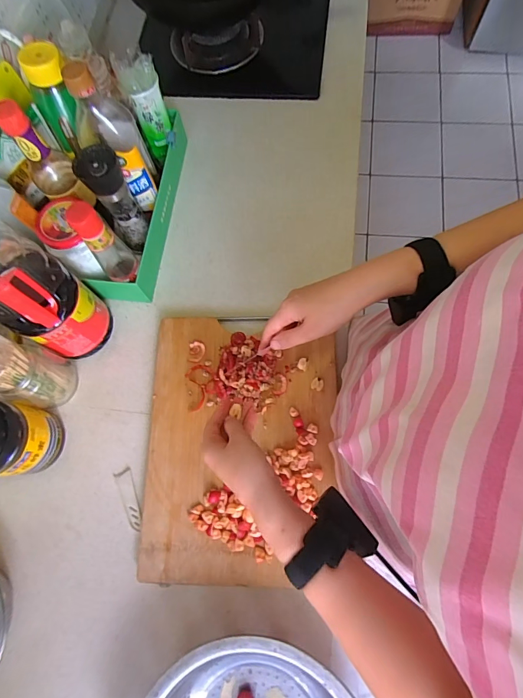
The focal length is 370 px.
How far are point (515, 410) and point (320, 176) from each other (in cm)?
61.8

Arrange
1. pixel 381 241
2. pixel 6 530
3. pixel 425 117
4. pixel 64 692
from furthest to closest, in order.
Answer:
pixel 425 117 → pixel 381 241 → pixel 6 530 → pixel 64 692

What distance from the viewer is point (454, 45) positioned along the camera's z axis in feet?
5.859

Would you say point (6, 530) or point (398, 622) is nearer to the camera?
point (398, 622)

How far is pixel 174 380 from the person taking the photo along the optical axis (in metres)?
0.564

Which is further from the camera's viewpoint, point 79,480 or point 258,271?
point 258,271

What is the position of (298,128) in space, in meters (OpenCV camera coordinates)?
(0.073, -0.437, 0.734)

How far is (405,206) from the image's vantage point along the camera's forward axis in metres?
1.539

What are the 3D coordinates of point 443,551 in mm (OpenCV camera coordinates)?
(96, 107, 195)

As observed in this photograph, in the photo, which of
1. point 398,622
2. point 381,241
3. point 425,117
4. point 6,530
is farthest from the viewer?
point 425,117

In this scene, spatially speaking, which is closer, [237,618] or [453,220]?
[237,618]

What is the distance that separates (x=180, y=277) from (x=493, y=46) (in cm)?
203.6

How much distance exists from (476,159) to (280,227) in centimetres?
140.1

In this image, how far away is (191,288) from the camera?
0.632 m

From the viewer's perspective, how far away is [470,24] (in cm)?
178.6

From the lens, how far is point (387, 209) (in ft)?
5.058

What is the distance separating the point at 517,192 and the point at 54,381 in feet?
5.936

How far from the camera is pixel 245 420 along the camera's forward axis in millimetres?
461

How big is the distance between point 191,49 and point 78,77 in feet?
1.444

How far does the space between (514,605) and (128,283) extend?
0.560m

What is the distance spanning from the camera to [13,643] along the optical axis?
1.611 feet

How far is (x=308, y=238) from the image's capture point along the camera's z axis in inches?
25.87

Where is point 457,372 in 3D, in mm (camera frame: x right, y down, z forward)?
(123, 15, 233)
